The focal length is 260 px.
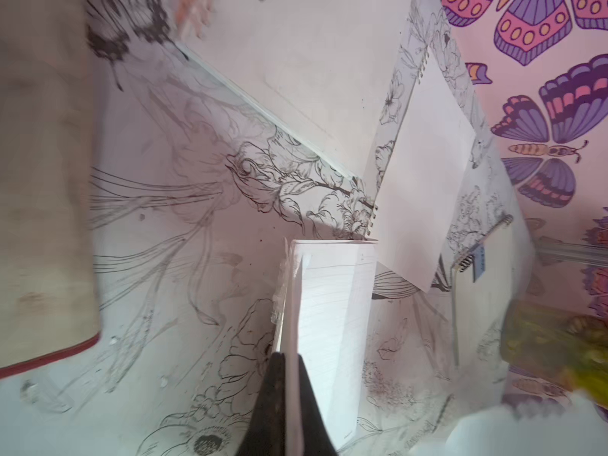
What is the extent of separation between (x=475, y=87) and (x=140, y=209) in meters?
0.532

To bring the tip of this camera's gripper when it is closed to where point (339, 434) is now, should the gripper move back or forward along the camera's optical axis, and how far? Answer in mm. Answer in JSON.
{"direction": "back", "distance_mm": 35}

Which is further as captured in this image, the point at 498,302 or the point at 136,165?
the point at 498,302

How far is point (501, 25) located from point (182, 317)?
50.9 cm

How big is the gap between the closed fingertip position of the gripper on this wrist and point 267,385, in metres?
0.023

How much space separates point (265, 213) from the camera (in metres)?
0.201

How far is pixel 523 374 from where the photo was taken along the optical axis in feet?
2.277

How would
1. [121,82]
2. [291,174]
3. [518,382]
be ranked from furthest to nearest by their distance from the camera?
[518,382], [291,174], [121,82]

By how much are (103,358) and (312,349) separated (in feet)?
0.481

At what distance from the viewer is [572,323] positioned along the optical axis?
572mm

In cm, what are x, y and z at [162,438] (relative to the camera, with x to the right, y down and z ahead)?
(-9.4, 13.1, 16.6)

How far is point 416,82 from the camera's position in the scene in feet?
1.040

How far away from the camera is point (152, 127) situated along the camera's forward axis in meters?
0.147

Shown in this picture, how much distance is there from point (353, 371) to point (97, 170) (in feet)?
0.907

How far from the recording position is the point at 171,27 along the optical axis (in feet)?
0.482

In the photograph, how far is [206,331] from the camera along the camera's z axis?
7.05 inches

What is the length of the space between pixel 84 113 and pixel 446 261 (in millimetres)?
459

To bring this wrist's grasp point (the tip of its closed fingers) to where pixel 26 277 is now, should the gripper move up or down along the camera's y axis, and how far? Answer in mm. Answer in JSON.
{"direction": "up", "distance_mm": 28}

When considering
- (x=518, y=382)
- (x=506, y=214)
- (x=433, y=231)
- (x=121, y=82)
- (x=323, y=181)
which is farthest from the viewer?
(x=518, y=382)

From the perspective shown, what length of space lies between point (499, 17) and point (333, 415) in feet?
1.616

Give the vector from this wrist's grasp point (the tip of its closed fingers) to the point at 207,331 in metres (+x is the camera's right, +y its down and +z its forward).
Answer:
(-0.063, 0.020, 0.083)

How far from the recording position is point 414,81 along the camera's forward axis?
0.316m

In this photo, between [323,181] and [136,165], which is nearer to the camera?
[136,165]

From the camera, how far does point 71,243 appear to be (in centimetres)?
11.9

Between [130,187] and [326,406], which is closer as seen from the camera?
[326,406]

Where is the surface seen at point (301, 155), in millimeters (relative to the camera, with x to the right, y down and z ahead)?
(-3, -59, 219)

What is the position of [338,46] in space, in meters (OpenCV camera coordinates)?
(0.030, -0.152, 0.229)
